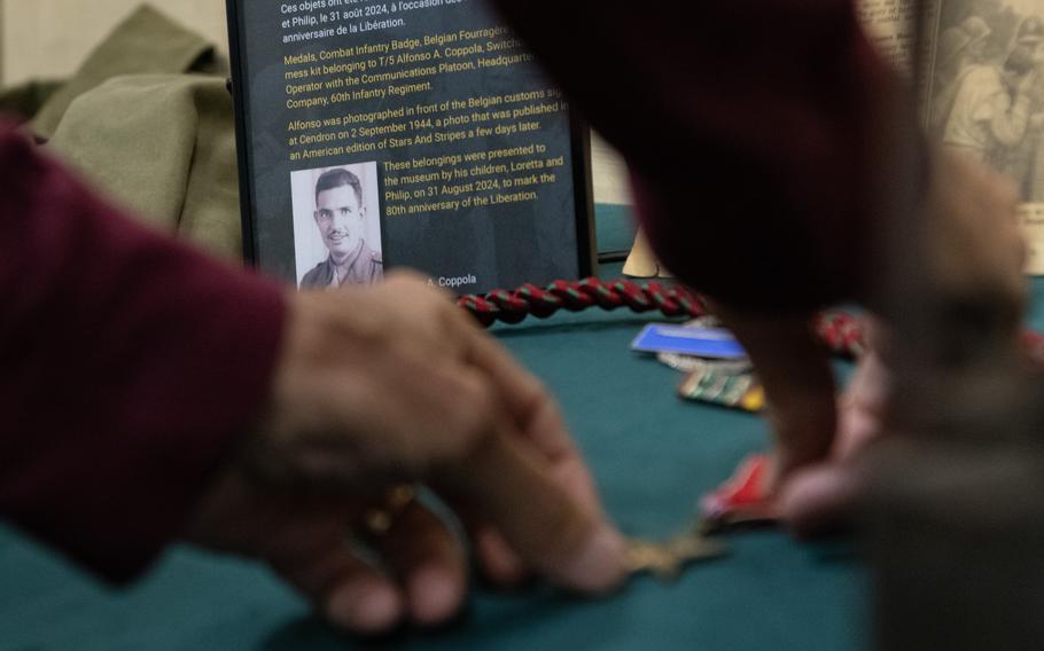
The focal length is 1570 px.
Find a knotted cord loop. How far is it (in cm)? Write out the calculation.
Pixel: (582, 300)
Edge pixels: (460, 303), (699, 298)
Size in the image = √((699 - 460)² + (303 - 298)²) = 239 px
Actual size ≈ 11.3 cm
Distance from the camera = focal length · actual size / size in the image = 1570 · 11.3 / 239 = 74.2 cm
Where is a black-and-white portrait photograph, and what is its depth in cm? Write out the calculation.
Pixel: (337, 226)
Edge pixels: (337, 166), (337, 287)
Size in the image = 287 - 166 = 121 px
Actual size ≈ 6.1 cm
Distance from the camera = focal length · actual size / size in the image = 1570 · 6.1 / 121 = 79.1 cm
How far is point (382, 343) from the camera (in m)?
0.42
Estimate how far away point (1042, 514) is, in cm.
34.1
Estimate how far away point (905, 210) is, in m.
0.34
